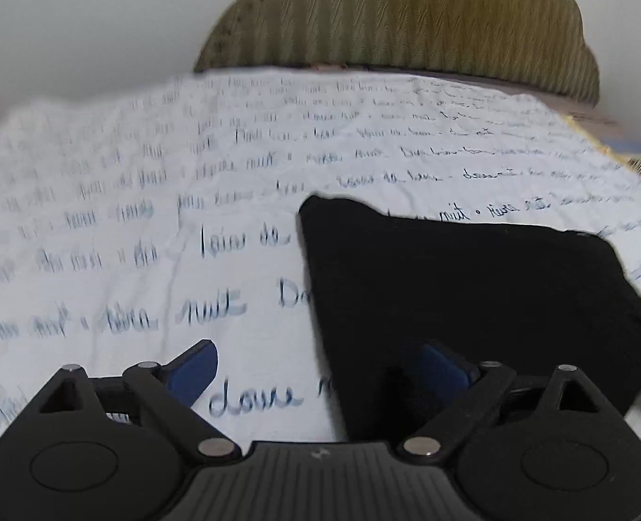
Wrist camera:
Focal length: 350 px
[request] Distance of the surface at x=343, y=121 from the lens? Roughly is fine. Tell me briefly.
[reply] The camera is 46 centimetres from the surface at x=343, y=121.
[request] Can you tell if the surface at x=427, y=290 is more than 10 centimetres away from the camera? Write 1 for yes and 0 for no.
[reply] 1
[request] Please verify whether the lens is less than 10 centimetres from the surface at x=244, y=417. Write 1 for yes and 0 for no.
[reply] 0
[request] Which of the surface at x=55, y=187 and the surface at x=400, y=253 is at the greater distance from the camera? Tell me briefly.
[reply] The surface at x=55, y=187 sits farther back.
